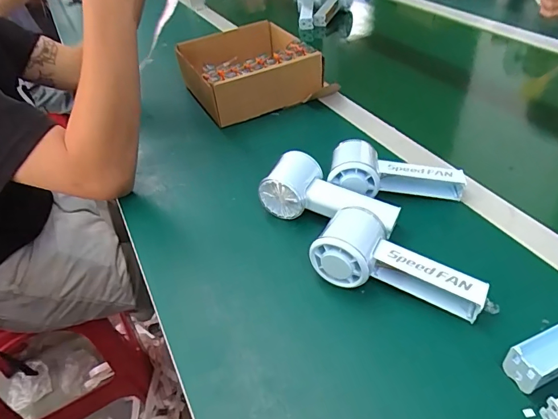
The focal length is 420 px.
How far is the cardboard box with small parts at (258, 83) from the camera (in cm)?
71.7
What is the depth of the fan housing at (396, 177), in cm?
49.3
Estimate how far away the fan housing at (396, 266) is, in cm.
38.8
